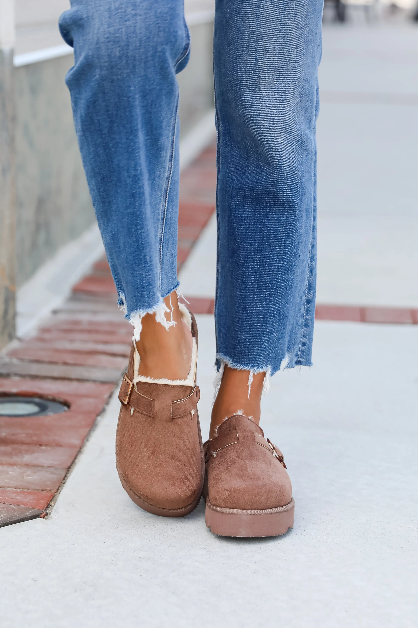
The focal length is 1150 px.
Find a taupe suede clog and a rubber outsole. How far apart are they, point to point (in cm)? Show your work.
Taupe suede clog: at (161, 439), depth ≈ 135.6 cm
Rubber outsole: at (249, 520), depth ≈ 133.2 cm
Difference in the image plane ≈ 13.8 cm
Depth difference = 135.6 - 133.2 = 2.4 cm
Straight-line distance = sqrt(difference in the image plane^2 + depth difference^2) = sqrt(13.8^2 + 2.4^2) = 14.0 cm
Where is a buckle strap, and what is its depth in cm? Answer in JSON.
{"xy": [150, 403], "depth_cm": 134.8}
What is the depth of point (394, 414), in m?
1.74
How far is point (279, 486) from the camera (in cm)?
135.5
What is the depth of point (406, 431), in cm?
167.3
